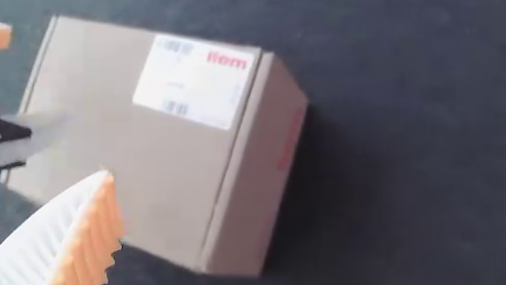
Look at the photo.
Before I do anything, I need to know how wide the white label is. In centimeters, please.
4.7 cm.
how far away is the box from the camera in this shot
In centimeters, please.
30.8 cm.
